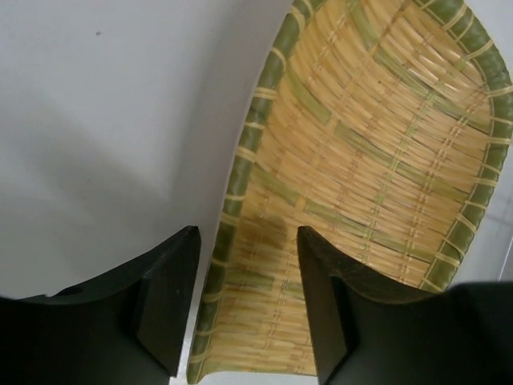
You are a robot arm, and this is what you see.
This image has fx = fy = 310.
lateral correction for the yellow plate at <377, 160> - Right by 3 inches
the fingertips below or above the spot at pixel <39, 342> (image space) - Above
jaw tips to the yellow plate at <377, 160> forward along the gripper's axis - 2 inches
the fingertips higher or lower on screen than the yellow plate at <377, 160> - Lower
